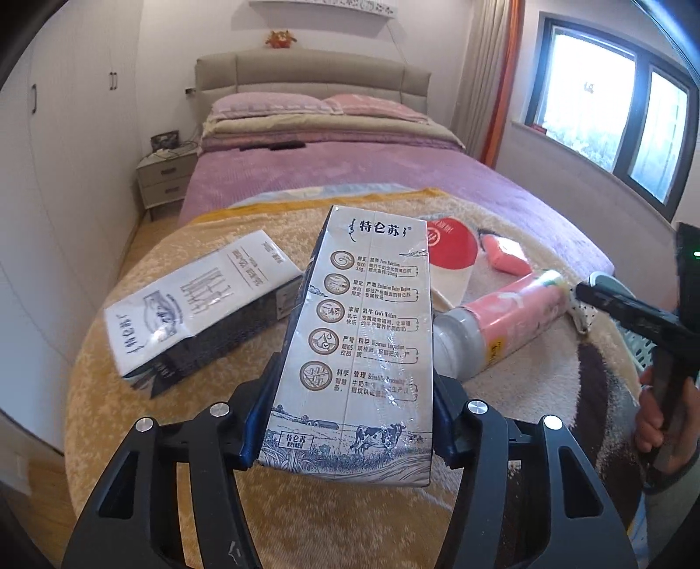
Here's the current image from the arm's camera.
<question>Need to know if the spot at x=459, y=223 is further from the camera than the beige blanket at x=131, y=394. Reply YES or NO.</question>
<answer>YES</answer>
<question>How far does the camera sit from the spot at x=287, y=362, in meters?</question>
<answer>The depth is 0.090 m.</answer>
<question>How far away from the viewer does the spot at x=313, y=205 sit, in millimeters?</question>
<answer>It's 312 mm away.</answer>
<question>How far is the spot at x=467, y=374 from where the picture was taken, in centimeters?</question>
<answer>Its depth is about 14.5 cm.</answer>
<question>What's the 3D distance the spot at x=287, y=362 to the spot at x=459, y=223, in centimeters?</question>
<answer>Roughly 19.8 cm.</answer>
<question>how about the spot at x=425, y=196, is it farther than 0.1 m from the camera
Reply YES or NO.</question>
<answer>YES</answer>
